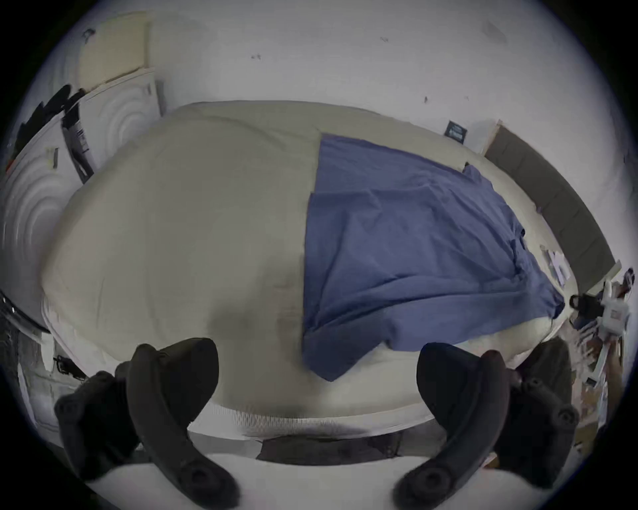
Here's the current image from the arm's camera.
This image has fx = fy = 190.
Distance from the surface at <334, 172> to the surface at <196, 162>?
Around 11.1 inches
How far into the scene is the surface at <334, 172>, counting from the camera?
Around 12.4 inches
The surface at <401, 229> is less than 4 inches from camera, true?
No
